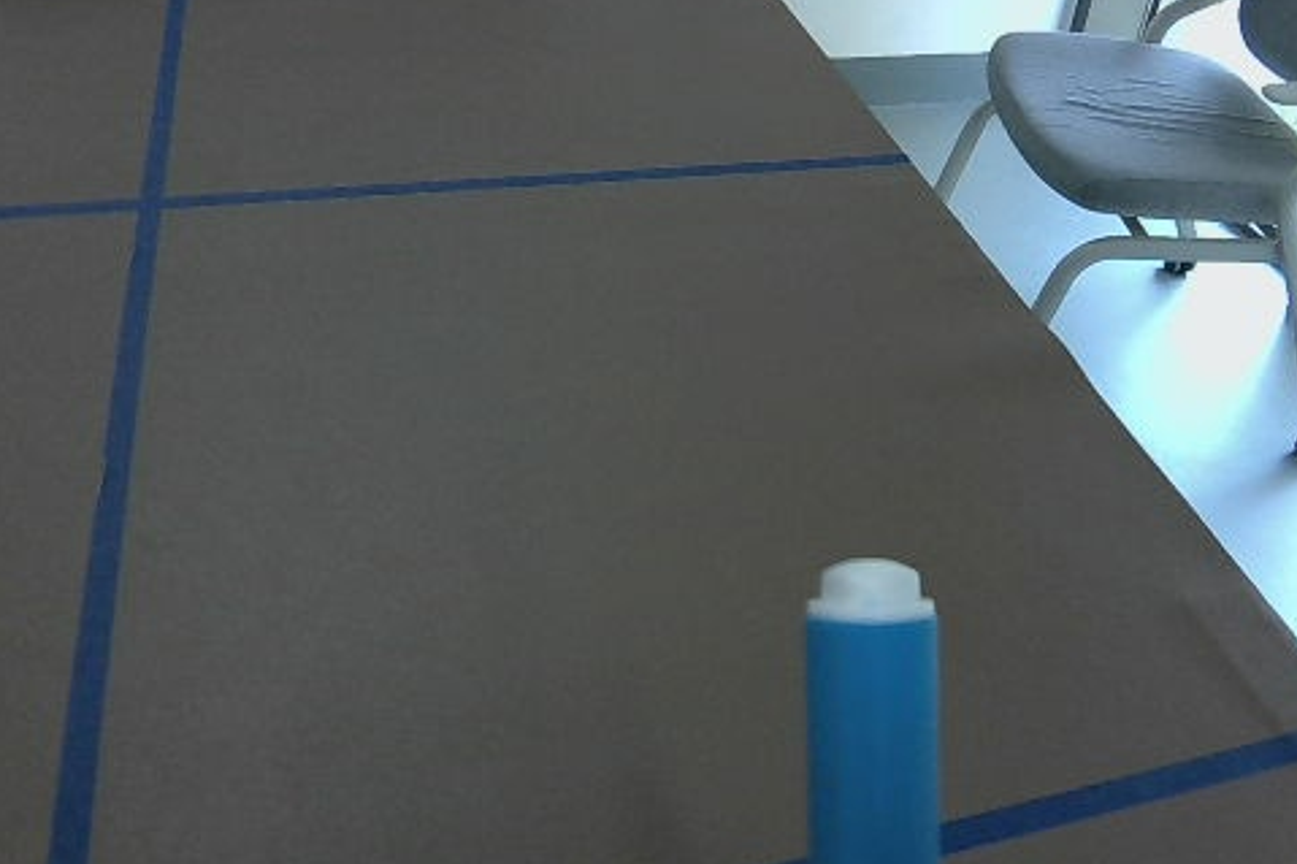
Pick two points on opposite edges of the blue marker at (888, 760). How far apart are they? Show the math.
Real size ~ 1.6 cm
Endpoints: (811, 762), (938, 760)
Size in pixels = sqrt((938 - 811)**2 + (762 - 760)**2) = 127 px
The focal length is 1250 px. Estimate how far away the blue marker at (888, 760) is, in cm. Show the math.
Distance = focal length * real size / size in pixels = 1250 * 1.6 / 127 = 15.7 cm
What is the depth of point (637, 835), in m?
0.368
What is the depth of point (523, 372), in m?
0.532
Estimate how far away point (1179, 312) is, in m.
2.238
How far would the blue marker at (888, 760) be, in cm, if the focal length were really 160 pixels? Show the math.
Distance = focal length * real size / size in pixels = 160 * 1.6 / 127 = 2.0 cm
